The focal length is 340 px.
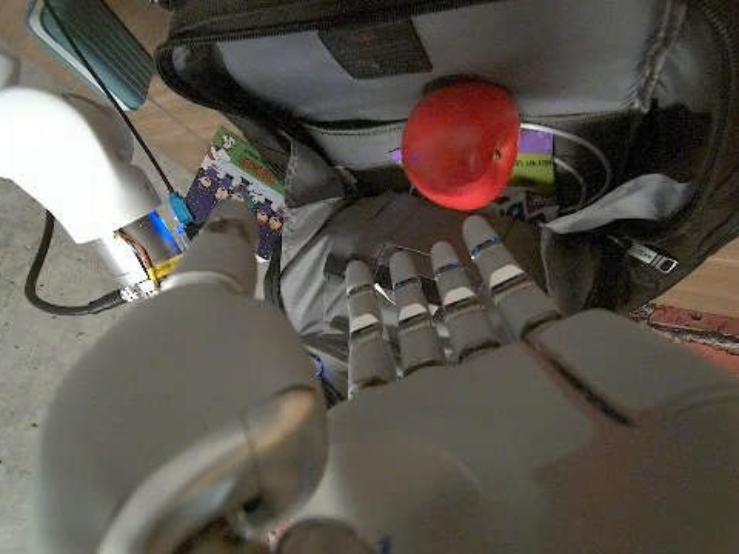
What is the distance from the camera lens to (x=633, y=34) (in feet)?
0.54

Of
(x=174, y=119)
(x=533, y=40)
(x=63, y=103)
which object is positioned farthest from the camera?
(x=174, y=119)

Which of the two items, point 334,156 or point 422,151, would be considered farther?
point 334,156

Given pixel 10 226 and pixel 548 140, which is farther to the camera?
pixel 10 226

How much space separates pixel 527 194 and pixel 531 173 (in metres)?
0.02

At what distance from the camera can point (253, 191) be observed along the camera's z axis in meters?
0.58

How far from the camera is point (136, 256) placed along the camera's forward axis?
1.007 ft

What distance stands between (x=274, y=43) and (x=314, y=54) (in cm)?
2.5

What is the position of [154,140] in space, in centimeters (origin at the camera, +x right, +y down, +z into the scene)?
(-44.5, -25.9, 72.6)

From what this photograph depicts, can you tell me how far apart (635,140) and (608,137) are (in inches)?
0.61

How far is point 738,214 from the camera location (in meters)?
0.21

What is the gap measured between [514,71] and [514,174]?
0.10 m

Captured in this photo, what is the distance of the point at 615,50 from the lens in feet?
0.58

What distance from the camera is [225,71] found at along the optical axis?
0.26m

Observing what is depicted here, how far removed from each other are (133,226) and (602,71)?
362 millimetres

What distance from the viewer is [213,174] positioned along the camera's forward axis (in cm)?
57.7

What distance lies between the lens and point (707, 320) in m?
0.50

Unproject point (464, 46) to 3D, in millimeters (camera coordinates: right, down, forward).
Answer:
(54, -120, 197)

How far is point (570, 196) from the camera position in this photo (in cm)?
29.3

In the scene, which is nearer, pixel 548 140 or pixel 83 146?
pixel 548 140

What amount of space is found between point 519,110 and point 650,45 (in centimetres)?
7.8

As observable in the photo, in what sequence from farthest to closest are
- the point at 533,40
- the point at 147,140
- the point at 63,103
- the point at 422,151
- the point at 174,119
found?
the point at 147,140, the point at 174,119, the point at 63,103, the point at 422,151, the point at 533,40

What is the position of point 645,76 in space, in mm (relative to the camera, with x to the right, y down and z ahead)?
(148, -99, 183)
